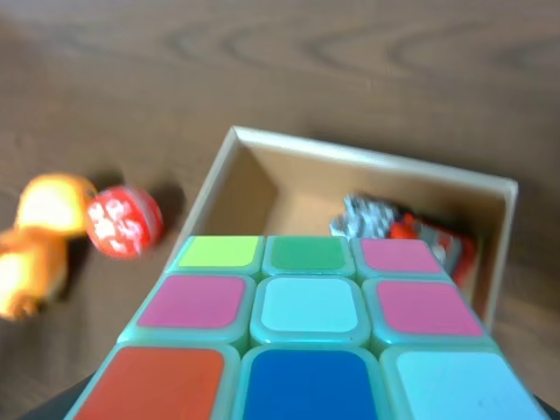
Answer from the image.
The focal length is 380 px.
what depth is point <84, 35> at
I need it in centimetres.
Close to 55.2cm.
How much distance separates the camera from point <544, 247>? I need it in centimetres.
26.7cm from the camera.
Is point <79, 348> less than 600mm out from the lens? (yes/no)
Yes
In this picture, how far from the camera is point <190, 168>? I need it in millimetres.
About 402mm.
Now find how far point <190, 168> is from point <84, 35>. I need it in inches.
The distance is about 12.4in.
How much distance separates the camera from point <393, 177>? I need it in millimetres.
The camera is 234mm from point <393, 177>.
